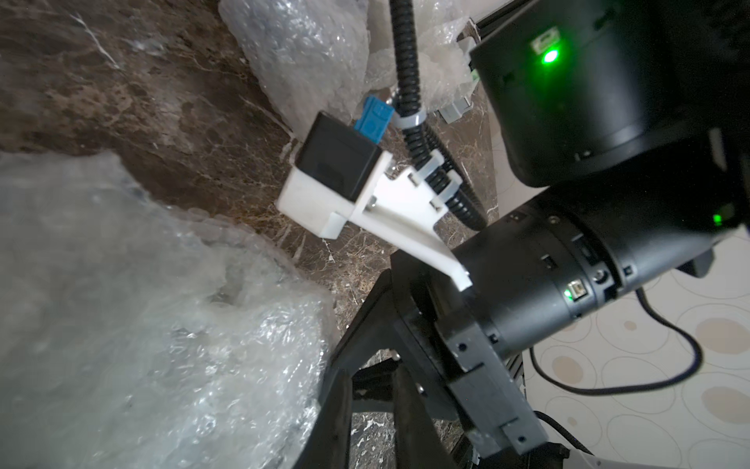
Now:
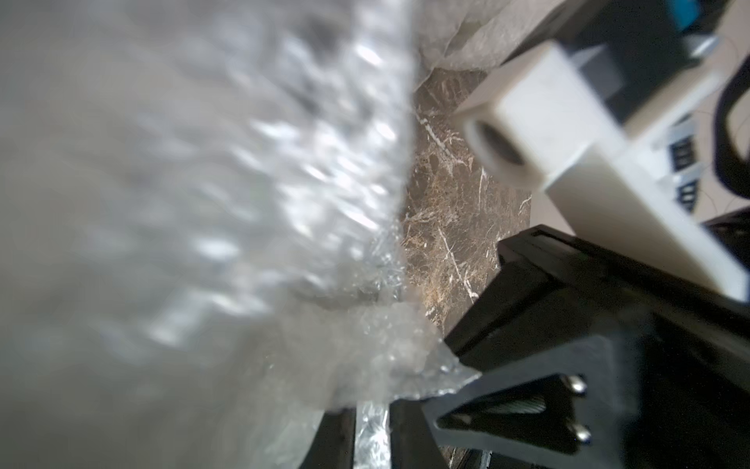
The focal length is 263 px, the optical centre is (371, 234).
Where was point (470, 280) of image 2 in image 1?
hidden
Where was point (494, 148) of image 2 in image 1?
moved
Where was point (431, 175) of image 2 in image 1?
hidden
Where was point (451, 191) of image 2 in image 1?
hidden
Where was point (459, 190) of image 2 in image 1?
hidden
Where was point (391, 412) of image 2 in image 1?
on the gripper
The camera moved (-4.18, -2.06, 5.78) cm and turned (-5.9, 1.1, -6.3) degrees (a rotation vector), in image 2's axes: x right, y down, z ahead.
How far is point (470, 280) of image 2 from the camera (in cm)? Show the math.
In image 1: hidden, so can't triangulate
Depth ≈ 32.4 cm
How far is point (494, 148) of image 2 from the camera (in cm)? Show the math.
In image 1: it moved, so can't triangulate
Depth ≈ 7.8 cm
